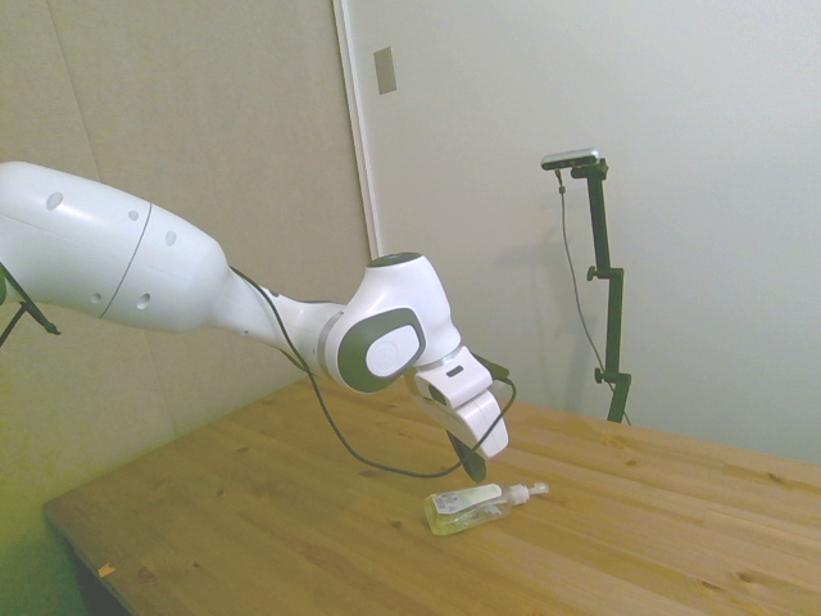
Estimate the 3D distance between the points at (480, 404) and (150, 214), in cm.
39.1
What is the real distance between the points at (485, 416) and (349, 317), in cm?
19.5
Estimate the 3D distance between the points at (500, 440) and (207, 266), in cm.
37.8
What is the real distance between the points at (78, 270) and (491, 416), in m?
0.43
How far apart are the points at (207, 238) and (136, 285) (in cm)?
7.6
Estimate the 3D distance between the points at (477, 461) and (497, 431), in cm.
12.4
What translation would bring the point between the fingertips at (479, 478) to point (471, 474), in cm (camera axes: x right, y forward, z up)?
-1.3, -1.4, 1.0
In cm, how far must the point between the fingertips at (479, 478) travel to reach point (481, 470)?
2.2
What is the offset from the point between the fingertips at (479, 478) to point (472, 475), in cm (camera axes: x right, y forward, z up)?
-1.1, -1.7, 0.9
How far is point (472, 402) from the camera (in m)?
0.59
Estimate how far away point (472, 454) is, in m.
0.69
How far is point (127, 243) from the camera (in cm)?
40.0
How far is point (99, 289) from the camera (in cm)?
39.9
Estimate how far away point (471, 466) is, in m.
0.70
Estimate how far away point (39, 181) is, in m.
0.38
